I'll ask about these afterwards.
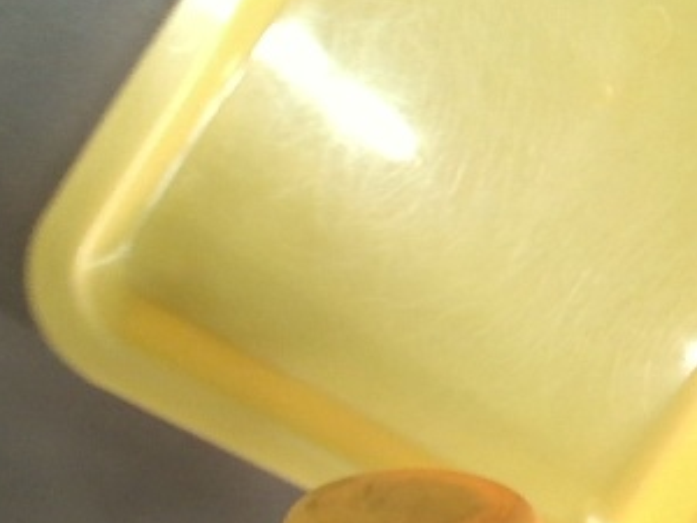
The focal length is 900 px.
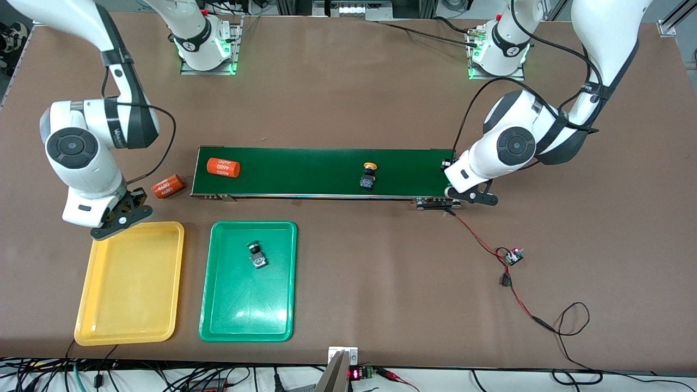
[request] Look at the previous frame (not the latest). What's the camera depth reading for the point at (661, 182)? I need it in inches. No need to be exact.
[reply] 13in
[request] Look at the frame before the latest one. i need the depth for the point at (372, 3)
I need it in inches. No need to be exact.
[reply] 12in
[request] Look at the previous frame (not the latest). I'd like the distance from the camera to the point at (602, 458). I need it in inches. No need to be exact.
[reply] 14in
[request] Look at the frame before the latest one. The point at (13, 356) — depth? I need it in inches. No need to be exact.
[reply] 12in
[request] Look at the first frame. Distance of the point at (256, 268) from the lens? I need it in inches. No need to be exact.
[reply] 12in
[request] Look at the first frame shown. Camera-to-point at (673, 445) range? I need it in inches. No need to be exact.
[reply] 14in
